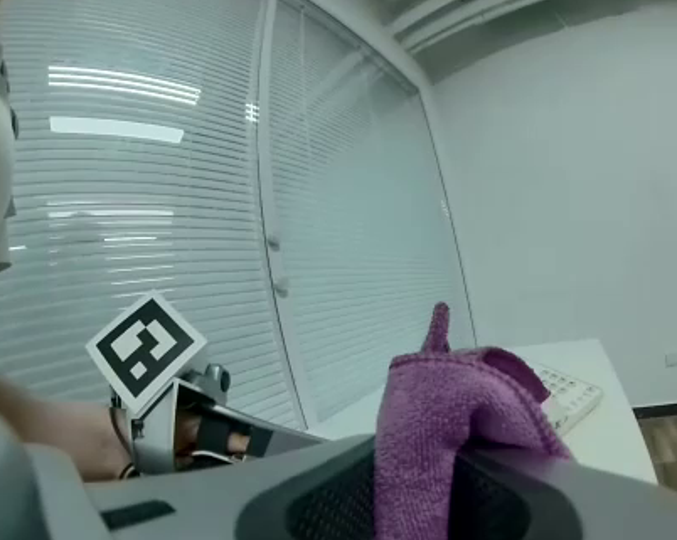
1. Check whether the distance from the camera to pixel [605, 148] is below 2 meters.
yep
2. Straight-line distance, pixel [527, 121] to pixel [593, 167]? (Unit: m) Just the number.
0.471
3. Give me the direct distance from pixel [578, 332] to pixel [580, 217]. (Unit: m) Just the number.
0.636
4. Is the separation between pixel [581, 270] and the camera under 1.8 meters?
yep
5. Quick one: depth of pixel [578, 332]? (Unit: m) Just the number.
0.938
